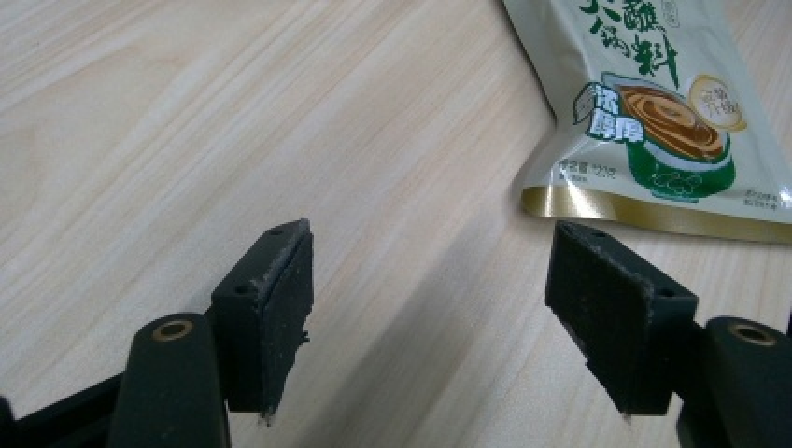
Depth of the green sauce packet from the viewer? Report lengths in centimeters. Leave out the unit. 14.9
